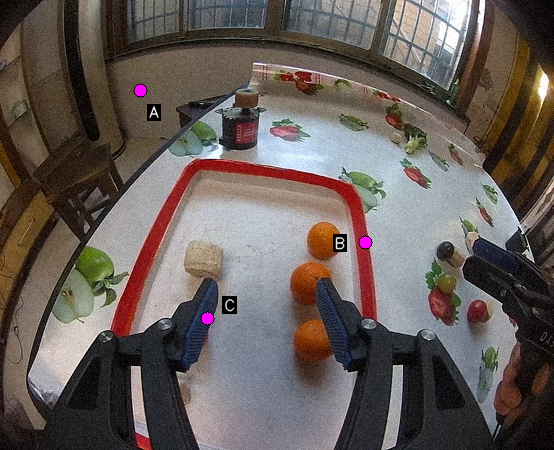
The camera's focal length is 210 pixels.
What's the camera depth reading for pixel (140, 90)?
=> Judging by eye, pixel (140, 90) is 123.8 centimeters from the camera.
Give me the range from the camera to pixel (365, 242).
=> In this image, the depth of pixel (365, 242) is roughly 19.8 centimeters.
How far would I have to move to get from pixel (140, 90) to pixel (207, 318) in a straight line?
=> Pixel (140, 90) and pixel (207, 318) sit about 190.1 centimeters from each other.
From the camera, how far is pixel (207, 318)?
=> The estimated depth of pixel (207, 318) from the camera is 9.4 centimeters.
